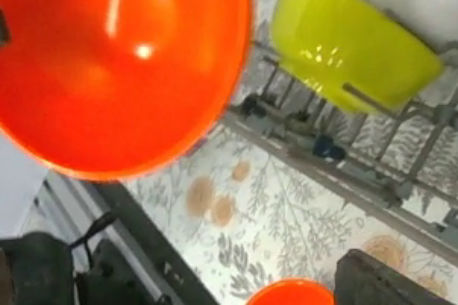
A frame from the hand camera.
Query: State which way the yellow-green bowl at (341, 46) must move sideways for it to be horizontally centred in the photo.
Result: left
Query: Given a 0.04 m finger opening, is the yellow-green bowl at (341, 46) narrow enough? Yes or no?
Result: no
